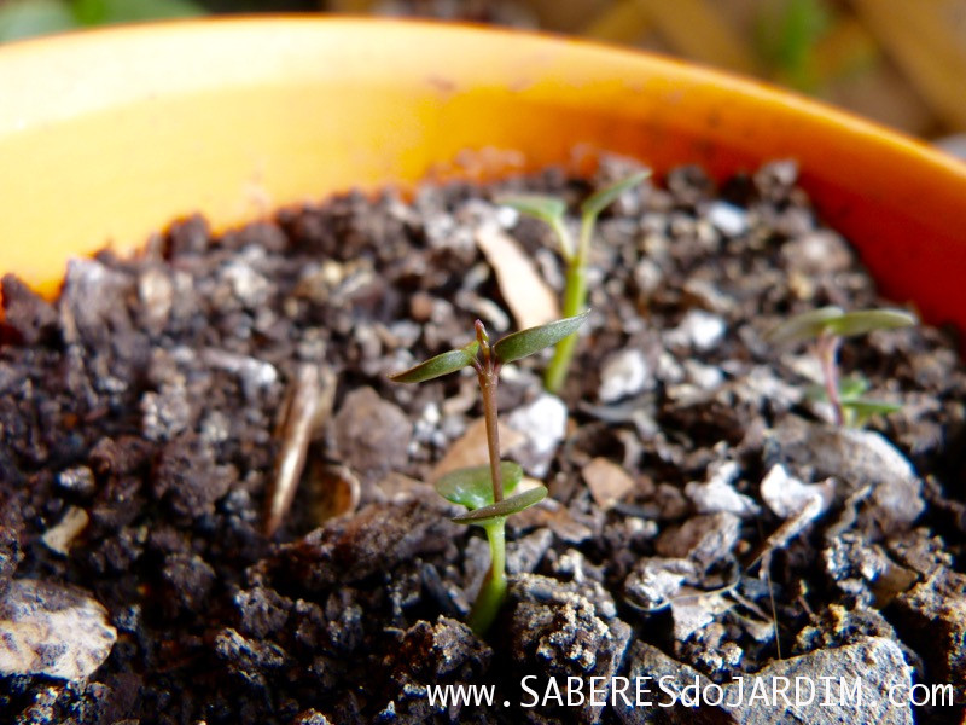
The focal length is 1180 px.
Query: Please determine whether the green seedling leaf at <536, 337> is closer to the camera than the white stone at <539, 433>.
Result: yes
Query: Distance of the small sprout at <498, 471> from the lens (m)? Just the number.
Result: 0.107
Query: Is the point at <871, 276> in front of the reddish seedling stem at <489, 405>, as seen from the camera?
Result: no
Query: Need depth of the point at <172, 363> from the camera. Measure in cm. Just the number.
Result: 13.7
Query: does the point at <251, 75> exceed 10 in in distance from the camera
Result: no
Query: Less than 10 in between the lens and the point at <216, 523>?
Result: yes
